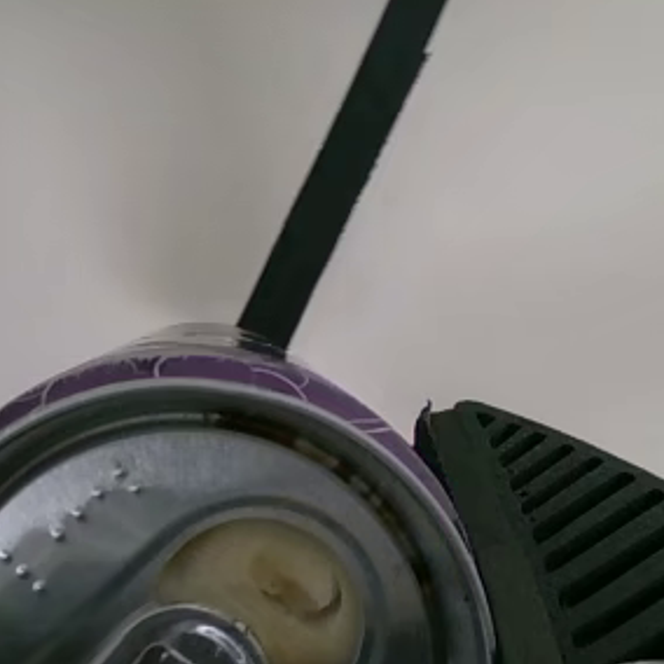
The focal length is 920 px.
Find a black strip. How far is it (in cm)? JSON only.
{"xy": [393, 59], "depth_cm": 30.1}
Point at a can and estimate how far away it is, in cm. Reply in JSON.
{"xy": [181, 641], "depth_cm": 8.0}
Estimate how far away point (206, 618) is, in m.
0.080
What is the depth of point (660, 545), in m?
0.088
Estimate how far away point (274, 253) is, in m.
0.300
